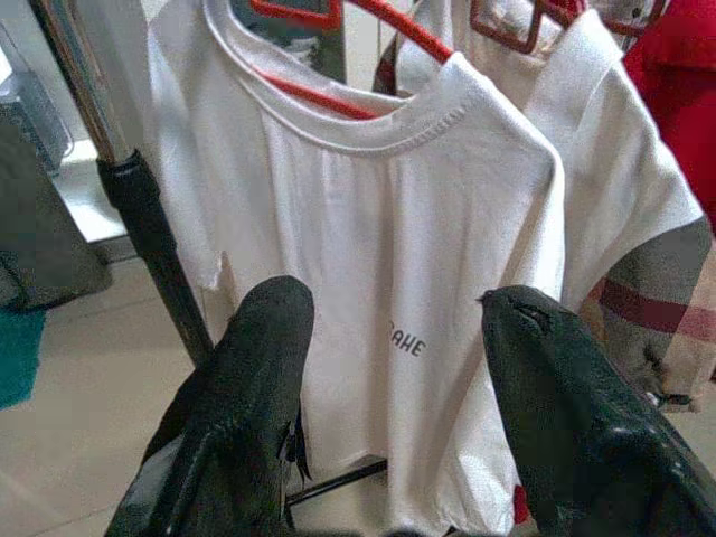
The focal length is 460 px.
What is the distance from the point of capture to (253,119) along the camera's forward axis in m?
0.31

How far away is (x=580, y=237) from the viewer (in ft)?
0.95

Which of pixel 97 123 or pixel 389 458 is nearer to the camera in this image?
pixel 97 123

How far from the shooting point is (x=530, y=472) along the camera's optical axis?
0.08m

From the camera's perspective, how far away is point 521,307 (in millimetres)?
85

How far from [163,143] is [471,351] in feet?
0.93

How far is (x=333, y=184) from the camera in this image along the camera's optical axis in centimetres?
31.4

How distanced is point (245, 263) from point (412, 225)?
16.1 centimetres

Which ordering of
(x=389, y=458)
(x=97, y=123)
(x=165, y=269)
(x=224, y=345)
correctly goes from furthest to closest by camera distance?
1. (x=389, y=458)
2. (x=165, y=269)
3. (x=97, y=123)
4. (x=224, y=345)

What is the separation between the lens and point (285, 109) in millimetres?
294

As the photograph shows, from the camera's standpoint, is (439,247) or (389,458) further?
(389,458)

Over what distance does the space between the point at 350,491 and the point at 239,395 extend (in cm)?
86.4

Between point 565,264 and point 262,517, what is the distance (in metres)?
0.28

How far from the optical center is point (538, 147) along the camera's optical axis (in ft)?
0.80

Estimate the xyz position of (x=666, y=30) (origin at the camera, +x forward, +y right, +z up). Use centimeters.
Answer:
(28.9, 19.6, 15.5)

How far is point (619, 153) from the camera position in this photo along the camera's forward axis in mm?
252

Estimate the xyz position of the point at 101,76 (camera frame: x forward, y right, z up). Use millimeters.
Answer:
(237, -136, 102)

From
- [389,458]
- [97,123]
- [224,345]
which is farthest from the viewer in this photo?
[389,458]

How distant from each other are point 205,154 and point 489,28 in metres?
0.23

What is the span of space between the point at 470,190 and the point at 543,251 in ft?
0.19

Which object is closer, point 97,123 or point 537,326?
point 537,326

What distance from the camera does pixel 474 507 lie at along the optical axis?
36.5 cm

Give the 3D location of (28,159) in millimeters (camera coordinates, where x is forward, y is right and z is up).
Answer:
(889, -653, 220)
